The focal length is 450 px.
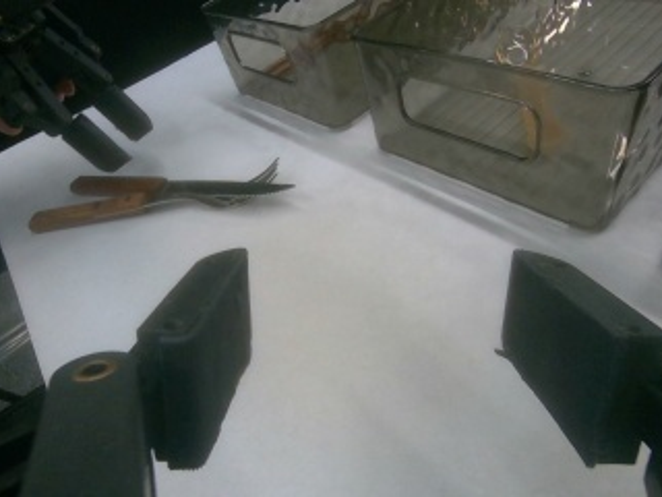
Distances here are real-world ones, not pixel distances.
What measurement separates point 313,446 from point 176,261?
0.148m

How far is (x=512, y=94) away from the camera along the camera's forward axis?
0.194 metres

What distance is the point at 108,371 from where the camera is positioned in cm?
6.4

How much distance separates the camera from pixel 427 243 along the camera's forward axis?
237mm

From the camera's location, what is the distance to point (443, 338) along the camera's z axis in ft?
0.648

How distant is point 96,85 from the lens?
326 mm

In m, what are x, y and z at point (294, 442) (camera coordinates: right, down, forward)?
(-0.015, 0.079, 0.183)

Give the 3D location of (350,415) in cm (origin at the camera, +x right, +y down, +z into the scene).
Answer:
(0.8, 6.9, 18.5)

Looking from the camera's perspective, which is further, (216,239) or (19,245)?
(19,245)

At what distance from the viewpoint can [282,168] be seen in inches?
12.48

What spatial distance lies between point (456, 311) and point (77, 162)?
1.167 feet

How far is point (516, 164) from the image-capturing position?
8.62 inches

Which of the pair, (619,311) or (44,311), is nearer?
(619,311)

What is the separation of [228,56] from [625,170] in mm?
318

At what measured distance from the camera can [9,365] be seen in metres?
1.154

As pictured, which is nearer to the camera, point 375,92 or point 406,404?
point 406,404

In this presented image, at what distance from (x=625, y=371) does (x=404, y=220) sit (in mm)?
189

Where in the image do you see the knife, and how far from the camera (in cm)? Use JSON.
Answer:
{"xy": [178, 187], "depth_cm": 31.3}
